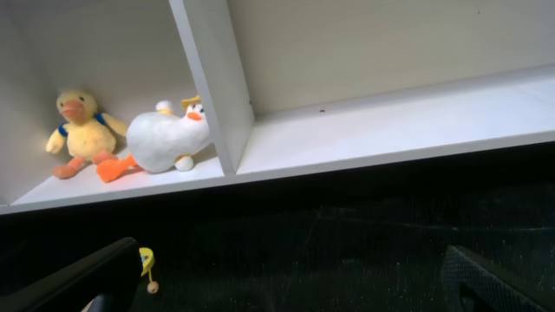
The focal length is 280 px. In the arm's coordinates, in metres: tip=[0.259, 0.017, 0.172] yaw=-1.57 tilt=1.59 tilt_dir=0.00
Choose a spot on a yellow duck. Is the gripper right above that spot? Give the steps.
Yellow duck: pixel (91, 139)
Spot straight below the gripper: below the image
Error right in the image ≈ -0.303 m
Error up in the image ≈ 0.318 m
Image right, in the arm's axes = (cos(yaw), sin(yaw)) = (cos(-1.57), sin(-1.57)) = (0.001, -1.000)
Image up, in the arm's axes = (-sin(yaw), cos(yaw)) = (1.000, 0.001)
Move = error right × image right + error up × image up = -0.303 × (0.001, -1.000) + 0.318 × (1.000, 0.001) = (0.318, 0.303) m
Target = tip + move = (0.259, 0.017) + (0.318, 0.303) = (0.577, 0.320) m
Length of the move = √(0.318² + 0.303²) = 0.439 m
Lined up (within 0.02 m)? 0.439 ≥ 0.02, so no
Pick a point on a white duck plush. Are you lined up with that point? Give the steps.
White duck plush: pixel (168, 138)
Spot straight below the gripper: below the image
Error right in the image ≈ -0.144 m
Error up in the image ≈ 0.239 m
Image right, in the arm's axes = (cos(yaw), sin(yaw)) = (cos(-1.57), sin(-1.57)) = (0.001, -1.000)
Image up, in the arm's axes = (-sin(yaw), cos(yaw)) = (1.000, 0.001)
Move = error right × image right + error up × image up = -0.144 × (0.001, -1.000) + 0.239 × (1.000, 0.001) = (0.239, 0.144) m
Target = tip + move = (0.259, 0.017) + (0.239, 0.144) = (0.498, 0.161) m
Length of the move = √(0.239² + 0.144²) = 0.279 m
Lined up (within 0.02 m)? 0.279 ≥ 0.02, so no
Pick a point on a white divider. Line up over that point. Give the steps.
White divider: pixel (201, 16)
Spot straight below the gripper: below the image
Error right in the image ≈ -0.065 m
Error up in the image ≈ 0.254 m
Image right, in the arm's axes = (cos(yaw), sin(yaw)) = (cos(-1.57), sin(-1.57)) = (0.001, -1.000)
Image up, in the arm's axes = (-sin(yaw), cos(yaw)) = (1.000, 0.001)
Move = error right × image right + error up × image up = -0.065 × (0.001, -1.000) + 0.254 × (1.000, 0.001) = (0.254, 0.065) m
Target = tip + move = (0.259, 0.017) + (0.254, 0.065) = (0.513, 0.082) m
Length of the move = √(0.254² + 0.065²) = 0.262 m
Lined up already (within 0.02 m)? 0.262 ≥ 0.02, so no
